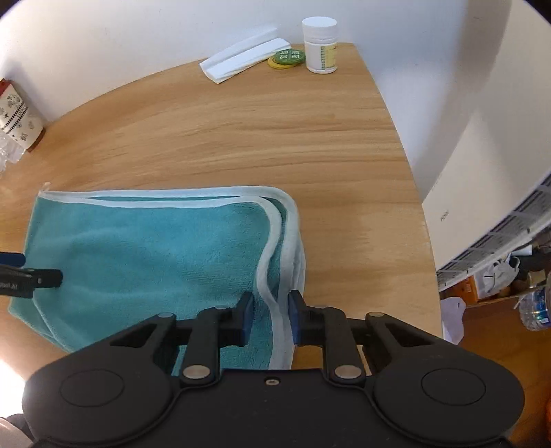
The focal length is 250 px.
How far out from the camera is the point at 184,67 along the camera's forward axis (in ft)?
0.91

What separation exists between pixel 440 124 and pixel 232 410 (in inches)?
21.62

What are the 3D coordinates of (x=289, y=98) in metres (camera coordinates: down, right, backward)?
(-0.127, 0.020, -0.213)

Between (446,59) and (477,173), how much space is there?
189 mm

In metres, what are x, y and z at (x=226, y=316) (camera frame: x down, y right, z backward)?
(0.030, -0.015, -0.094)

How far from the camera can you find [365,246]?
14.7 centimetres

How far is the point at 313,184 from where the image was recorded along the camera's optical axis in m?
0.17

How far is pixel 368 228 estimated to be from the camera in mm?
151

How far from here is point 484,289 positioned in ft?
1.85

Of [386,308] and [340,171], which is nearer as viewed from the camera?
[386,308]

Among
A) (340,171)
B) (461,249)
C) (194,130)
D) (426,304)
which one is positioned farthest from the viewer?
(461,249)

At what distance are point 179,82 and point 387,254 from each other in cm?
29.3

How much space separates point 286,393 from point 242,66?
11.85 inches

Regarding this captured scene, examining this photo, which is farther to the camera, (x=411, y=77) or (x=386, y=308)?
(x=411, y=77)

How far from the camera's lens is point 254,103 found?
0.715 feet

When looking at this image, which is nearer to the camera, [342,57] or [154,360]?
[154,360]

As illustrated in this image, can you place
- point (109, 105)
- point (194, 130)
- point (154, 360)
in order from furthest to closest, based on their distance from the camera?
point (109, 105), point (194, 130), point (154, 360)

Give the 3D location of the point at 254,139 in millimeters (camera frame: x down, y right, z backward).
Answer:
(-78, -10, -198)

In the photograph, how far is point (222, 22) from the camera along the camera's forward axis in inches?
9.92

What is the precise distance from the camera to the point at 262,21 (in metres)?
0.25

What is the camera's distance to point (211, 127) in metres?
0.21

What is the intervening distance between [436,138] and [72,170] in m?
0.62

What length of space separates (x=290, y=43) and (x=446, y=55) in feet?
0.82
